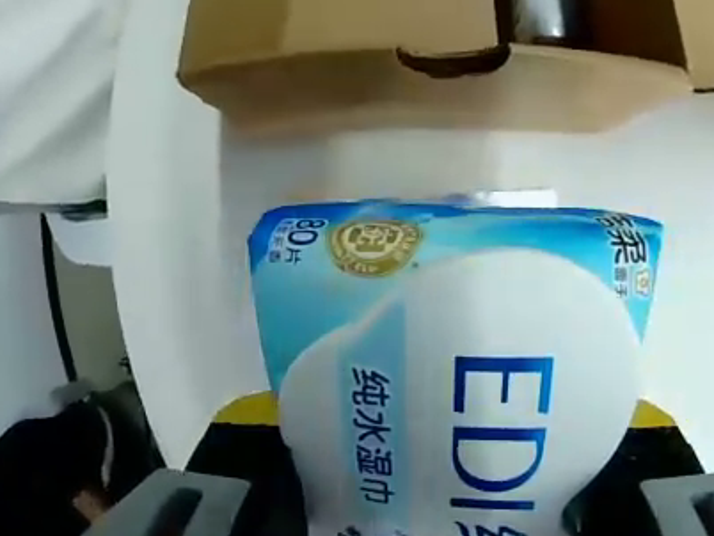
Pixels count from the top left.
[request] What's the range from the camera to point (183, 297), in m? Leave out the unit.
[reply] 0.200
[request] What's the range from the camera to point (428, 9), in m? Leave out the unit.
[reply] 0.153
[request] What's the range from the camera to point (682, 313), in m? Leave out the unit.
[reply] 0.162
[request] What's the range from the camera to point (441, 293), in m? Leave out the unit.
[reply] 0.065
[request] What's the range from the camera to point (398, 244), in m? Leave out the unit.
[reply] 0.074
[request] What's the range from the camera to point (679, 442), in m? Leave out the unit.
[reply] 0.055
